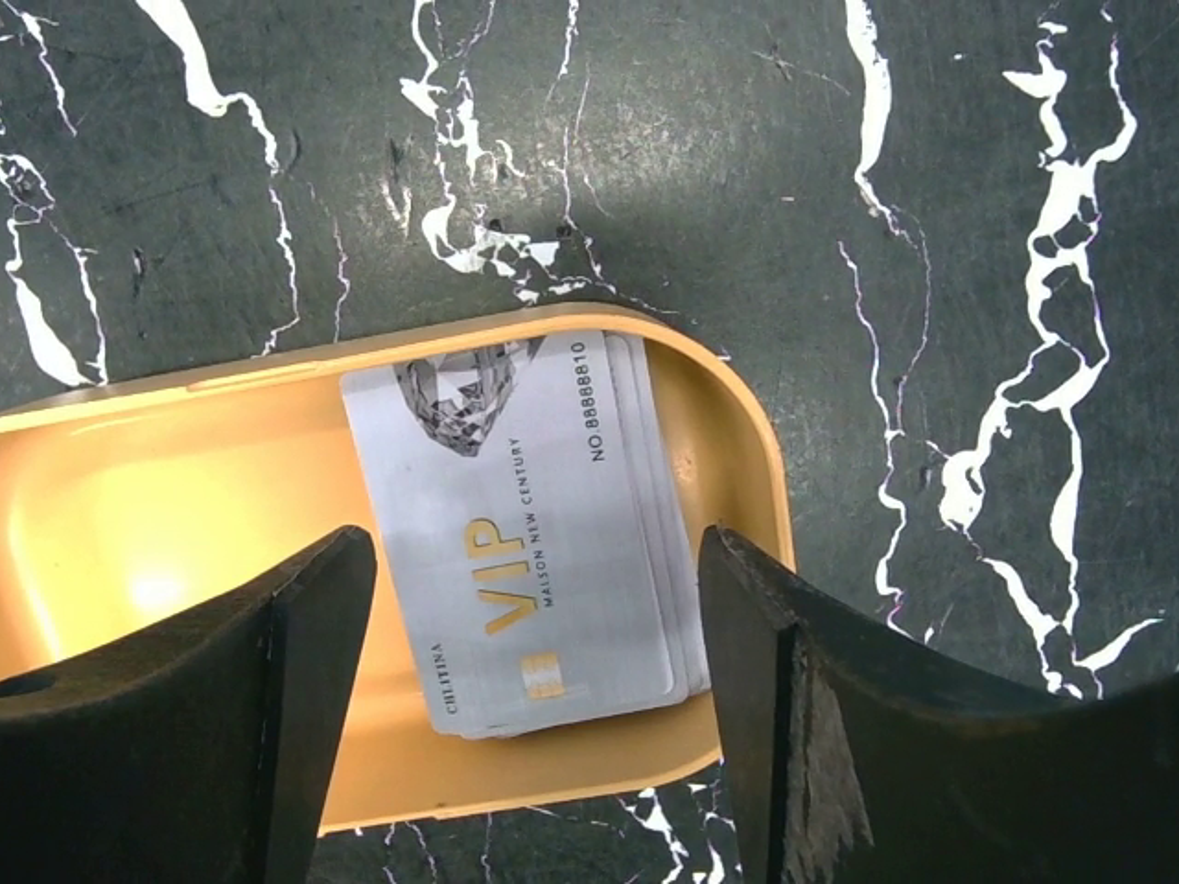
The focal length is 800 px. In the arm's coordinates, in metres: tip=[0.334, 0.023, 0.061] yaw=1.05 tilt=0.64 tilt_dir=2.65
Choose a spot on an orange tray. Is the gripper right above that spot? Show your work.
Orange tray: pixel (63, 516)
Where the gripper would land: (535, 513)
Offset right in the image ~ -0.117 m
Offset up in the image ~ -0.009 m
Image right, in the arm's axes = (cos(yaw), sin(yaw)) = (cos(1.05), sin(1.05)) = (0.498, 0.867)
Image up, in the arm's axes = (-sin(yaw), cos(yaw)) = (-0.867, 0.498)
Move = offset right * image right + offset up * image up = -0.117 * (0.498, 0.867) + (-0.009) * (-0.867, 0.498) = (-0.050, -0.106) m
Target = tip + move = (0.334, 0.023) + (-0.050, -0.106) = (0.284, -0.083) m
Distance to move = sqrt((-0.050)**2 + (-0.106)**2) = 0.117 m
Lined up (within 0.02 m)? 0.117 >= 0.02, so no
